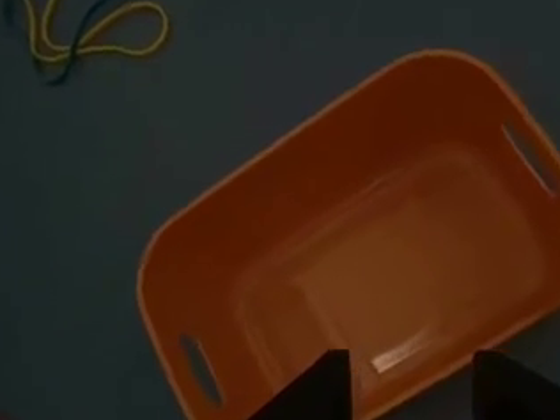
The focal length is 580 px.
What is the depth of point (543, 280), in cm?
23.2
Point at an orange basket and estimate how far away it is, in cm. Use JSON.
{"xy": [390, 241], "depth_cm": 25.4}
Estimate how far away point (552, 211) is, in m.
0.211
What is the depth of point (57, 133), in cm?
32.2
